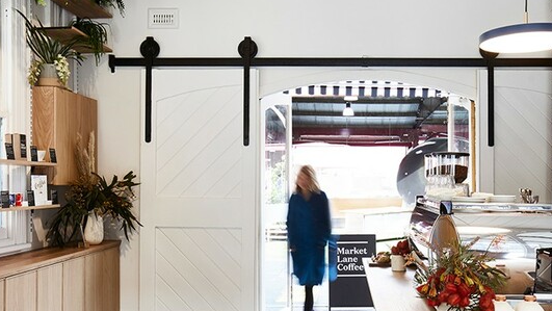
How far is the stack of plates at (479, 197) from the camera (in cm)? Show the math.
Endpoints: (466, 197), (493, 198)
Actual size: about 14.6 cm
Size in pixels = sqrt((493 - 466)^2 + (198 - 197)^2) = 27 px
Focal length: about 610 px
Depth = focal length * actual size / size in pixels = 610 * 14.6 / 27 = 329.9 cm
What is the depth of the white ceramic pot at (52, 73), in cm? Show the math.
Endpoints: (36, 83), (64, 83)
Actual size: about 20.2 cm
Size in pixels = 64 - 36 = 28 px
Depth = focal length * actual size / size in pixels = 610 * 20.2 / 28 = 440.1 cm
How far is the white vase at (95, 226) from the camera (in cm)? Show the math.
Endpoints: (93, 212), (93, 245)
Actual size: about 25.4 cm
Size in pixels = 245 - 212 = 33 px
Depth = focal length * actual size / size in pixels = 610 * 25.4 / 33 = 469.5 cm
